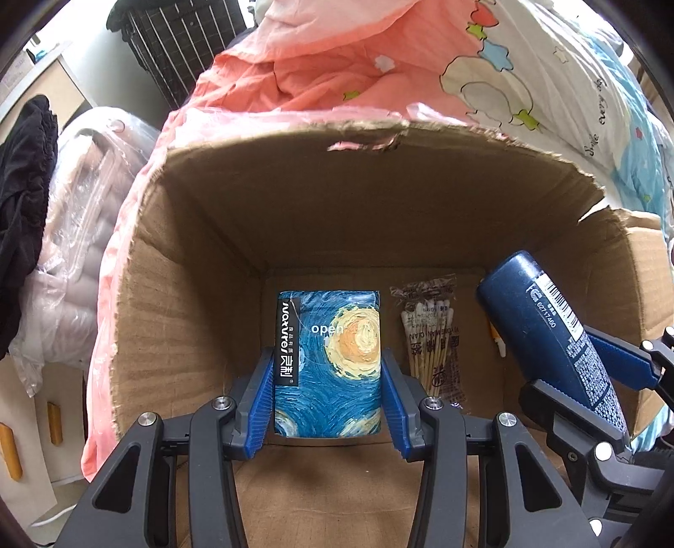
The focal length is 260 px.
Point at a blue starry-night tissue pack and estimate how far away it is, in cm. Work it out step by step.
Position in the image: (328, 350)
Endpoints: (274, 364), (380, 364)
Apparent size = 380 - 274 = 106 px
Real size ≈ 4.3 cm
Distance from the camera = focal length · real size / apparent size = 260 · 4.3 / 106 = 10.5 cm
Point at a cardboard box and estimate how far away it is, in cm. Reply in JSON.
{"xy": [242, 221], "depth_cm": 12.8}
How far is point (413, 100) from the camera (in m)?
0.284
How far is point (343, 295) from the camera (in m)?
0.108
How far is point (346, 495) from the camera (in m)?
0.115
